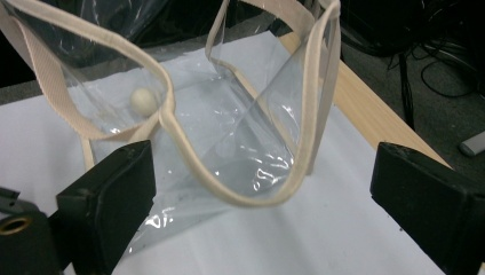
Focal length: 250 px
Q: After turning this image 90 degrees to the left, is the cream-white ball in the top or bottom half?
A: bottom
Q: Which way, left or right, should you tell someone standing behind the camera and facing the same way to turn so the cream-white ball is straight ahead?
A: left
